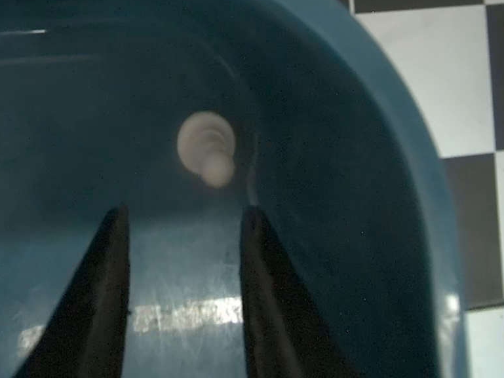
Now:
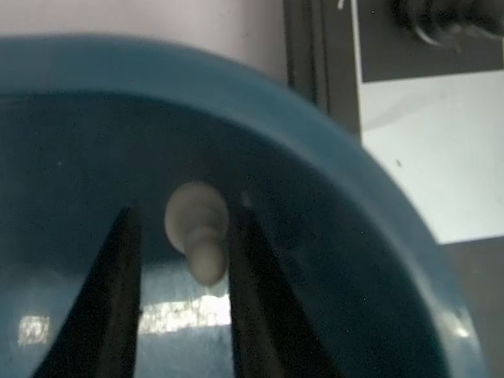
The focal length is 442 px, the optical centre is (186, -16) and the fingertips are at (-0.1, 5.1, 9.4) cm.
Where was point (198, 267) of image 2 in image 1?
[210, 173]
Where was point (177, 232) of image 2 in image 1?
[188, 150]
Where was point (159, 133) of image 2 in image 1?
[170, 65]
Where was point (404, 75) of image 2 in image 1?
[392, 7]
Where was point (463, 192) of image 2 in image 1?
[446, 113]
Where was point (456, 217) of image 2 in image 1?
[441, 135]
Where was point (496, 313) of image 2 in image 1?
[476, 224]
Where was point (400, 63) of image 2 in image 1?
out of view
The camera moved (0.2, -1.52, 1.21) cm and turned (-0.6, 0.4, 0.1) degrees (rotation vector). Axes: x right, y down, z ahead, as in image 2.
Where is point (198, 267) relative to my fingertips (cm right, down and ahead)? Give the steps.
Match in image 1: (210, 173)
Lens distortion: small
Corrected for the turn = (210, 173) rotated by (0.6, -0.4, -0.1) degrees = (207, 167)
Parallax in y = 167 − 267 = -100 px
Pixels from centre = 167 − (-16) = 183 px
Depth = (focal length × move down − pixels from centre × move ahead) / parallax = (442 × (-1.52) − 183 × 1.21) / (-100) = (-671.84 − 221.43) / (-100) = -893.27 / (-100) = 8.9 cm
Right of the camera ≈ 0.2 cm
Down from the camera ≈ 5.3 cm
Offset = (right, down, depth) − fingertips = (0.2, 5.3, 8.9) − (-0.1, 5.1, 9.4) = (0.3, 0.2, -0.5) cm
Between the fingers? yes
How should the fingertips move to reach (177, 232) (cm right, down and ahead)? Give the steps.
Match in image 1: (188, 150)
Lens distortion: small
Corrected for the turn = (188, 150) rotated by (0.6, -0.4, -0.1) degrees = (185, 145)
Parallax in y = 145 − 232 = -87 px
Pixels from centre = 145 − (-16) = 161 px
Depth = (focal length × move down − pixels from centre × move ahead) / parallax = (442 × (-1.52) − 161 × 1.21) / (-87) = (-671.84 − 194.81) / (-87) = -866.65 / (-87) = 10.0 cm
Right of the camera ≈ -0.2 cm
Down from the camera ≈ 5.2 cm
Offset = (right, down, depth) − fingertips = (-0.2, 5.2, 10.0) − (-0.1, 5.1, 9.4) = (-0.1, 0.1, 0.6) cm
Between the fingers? yes
